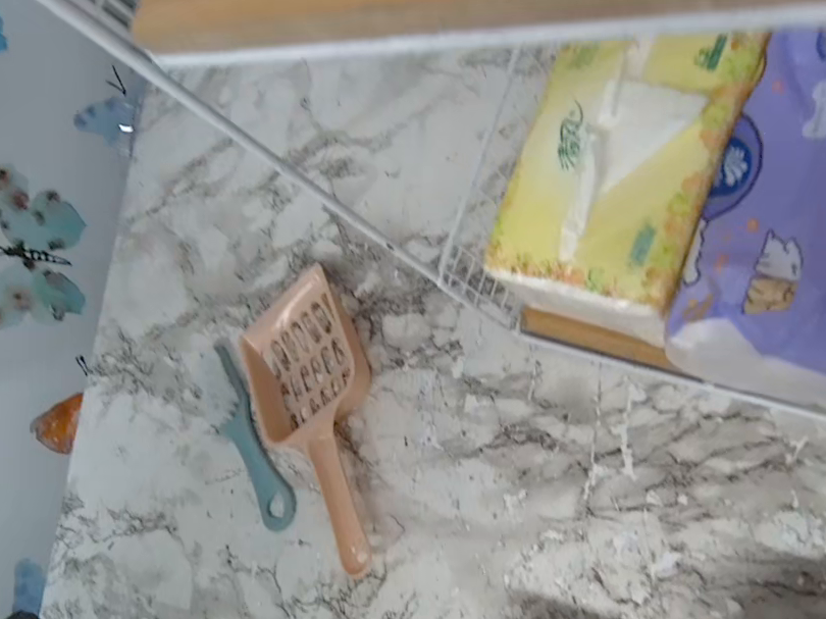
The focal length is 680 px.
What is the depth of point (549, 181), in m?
0.314
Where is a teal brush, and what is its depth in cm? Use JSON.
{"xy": [246, 439], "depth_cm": 49.4}
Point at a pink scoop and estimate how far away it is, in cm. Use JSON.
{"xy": [310, 377], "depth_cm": 46.7}
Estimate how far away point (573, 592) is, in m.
0.337
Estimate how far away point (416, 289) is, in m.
0.433
